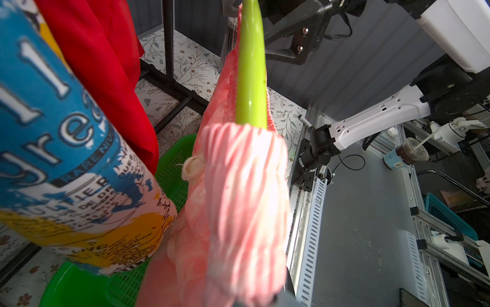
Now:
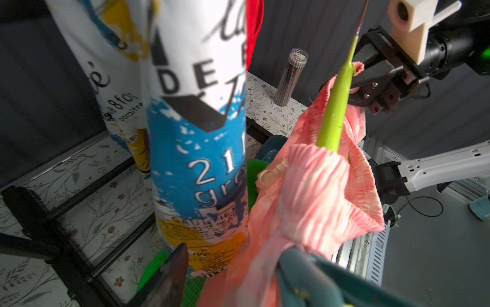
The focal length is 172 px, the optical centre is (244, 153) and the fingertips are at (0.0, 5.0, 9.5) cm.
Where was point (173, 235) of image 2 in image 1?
[25, 233]
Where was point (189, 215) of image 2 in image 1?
[15, 201]
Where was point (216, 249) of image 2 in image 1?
[113, 238]
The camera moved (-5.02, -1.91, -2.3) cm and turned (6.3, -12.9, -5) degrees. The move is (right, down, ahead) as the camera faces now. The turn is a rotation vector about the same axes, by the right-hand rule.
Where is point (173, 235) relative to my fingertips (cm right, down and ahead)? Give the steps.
Match in image 1: (25, 233)
Lens distortion: small
Without the rotation = (25, 233) rotated by (-6.3, 12.9, 5) degrees = (93, 222)
Parallax in x = 93 - 173 = -80 px
Pixels from centre = 93 - 244 = -151 px
Depth = (focal length * move right - pixels from centre * move ahead) / parallax = (172 * (-5.02) - (-151) * (-2.3)) / (-80) = (-863.44 - 347.3) / (-80) = -1210.74 / (-80) = 15.1 cm
Right of the camera: about -6.3 cm
Down from the camera: about 6.7 cm
From the fingertips = (right, down, depth) - fingertips = (-6.3, 6.7, 15.1) - (0.0, 5.0, 9.5) = (-6.3, 1.7, 5.6) cm
Between the fingers? no
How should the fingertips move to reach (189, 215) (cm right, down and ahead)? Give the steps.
Match in image 1: (15, 201)
Lens distortion: small
Without the rotation = (15, 201) rotated by (-6.3, 12.9, 5) degrees = (92, 194)
Parallax in x = 92 - 189 = -97 px
Pixels from centre = 92 - 244 = -152 px
Depth = (focal length * move right - pixels from centre * move ahead) / parallax = (172 * (-5.02) - (-152) * (-2.3)) / (-97) = (-863.44 - 349.6) / (-97) = -1213.04 / (-97) = 12.5 cm
Right of the camera: about -4.0 cm
Down from the camera: about 4.2 cm
From the fingertips = (right, down, depth) - fingertips = (-4.0, 4.2, 12.5) - (0.0, 5.0, 9.5) = (-4.0, -0.8, 3.0) cm
Between the fingers? no
